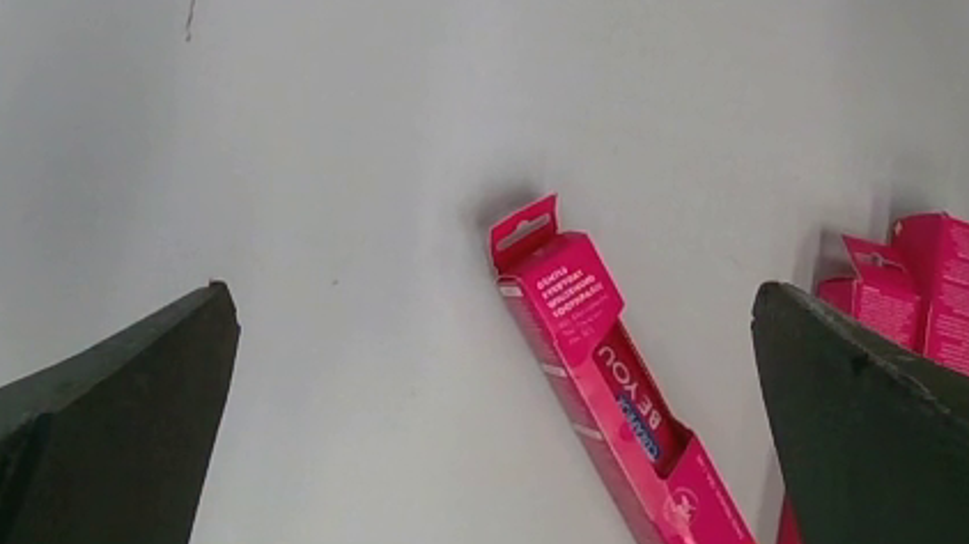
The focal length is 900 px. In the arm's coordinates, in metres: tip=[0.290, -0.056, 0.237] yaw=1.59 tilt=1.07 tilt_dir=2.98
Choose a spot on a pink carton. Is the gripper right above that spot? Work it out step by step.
Pink carton: pixel (660, 473)
Going straight down, the gripper lands at: (325, 327)
Offset right in the image ≈ 0.136 m
Offset up in the image ≈ -0.062 m
Image right, in the arm's axes = (cos(yaw), sin(yaw)) = (cos(1.59), sin(1.59)) = (-0.019, 1.000)
Image up, in the arm's axes = (-sin(yaw), cos(yaw)) = (-1.000, -0.019)
Move = offset right * image right + offset up * image up = 0.136 * (-0.019, 1.000) + (-0.062) * (-1.000, -0.019) = (0.059, 0.137) m
New position = tip + move = (0.290, -0.056) + (0.059, 0.137) = (0.349, 0.081) m
Distance to move = sqrt(0.059^2 + 0.137^2) = 0.149 m
Lined up (within 0.02 m)? 0.149 >= 0.02, so no
